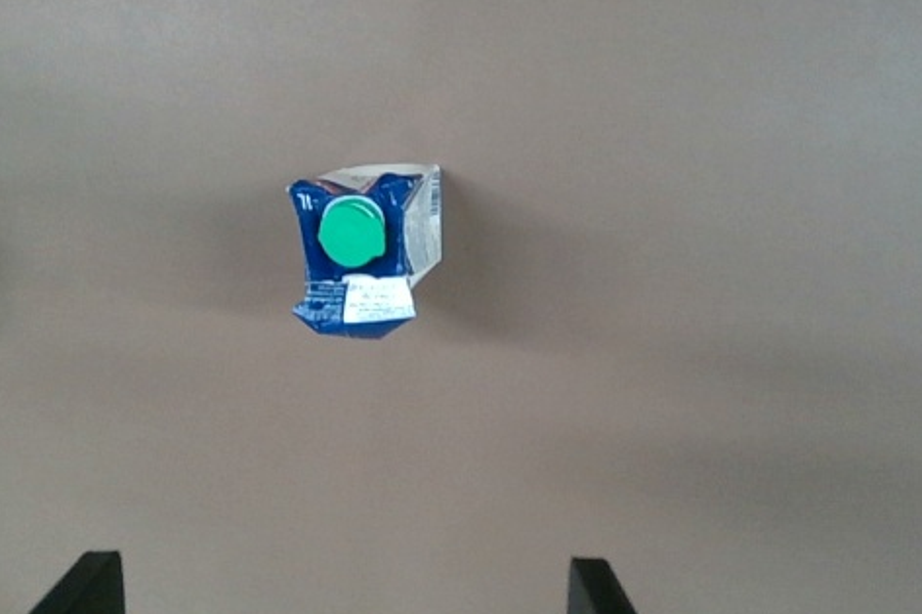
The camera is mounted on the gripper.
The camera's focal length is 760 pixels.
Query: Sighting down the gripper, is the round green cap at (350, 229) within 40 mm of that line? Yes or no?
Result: no
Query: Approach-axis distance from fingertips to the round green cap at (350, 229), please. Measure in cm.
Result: 20.9
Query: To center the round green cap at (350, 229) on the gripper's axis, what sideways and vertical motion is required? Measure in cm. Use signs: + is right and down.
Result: (-1.3, -7.0)
